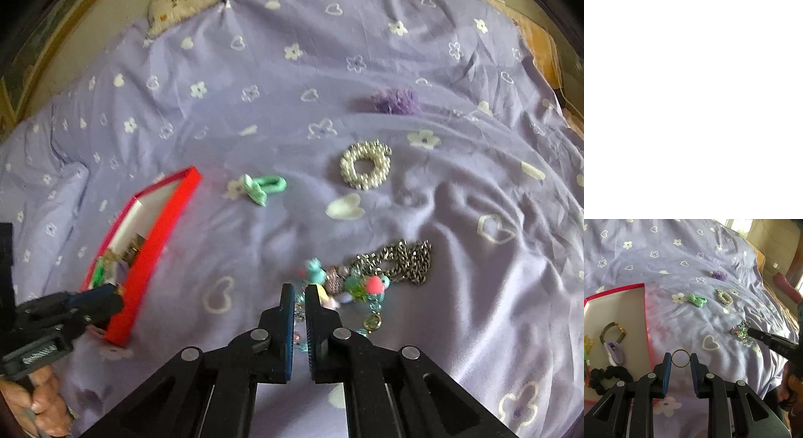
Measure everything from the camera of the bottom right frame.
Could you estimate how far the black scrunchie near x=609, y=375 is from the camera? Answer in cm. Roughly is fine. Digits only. 11
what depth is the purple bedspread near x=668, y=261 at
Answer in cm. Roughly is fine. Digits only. 39
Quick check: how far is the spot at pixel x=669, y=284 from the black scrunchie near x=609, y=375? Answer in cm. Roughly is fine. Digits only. 29
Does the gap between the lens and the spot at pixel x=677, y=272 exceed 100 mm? Yes
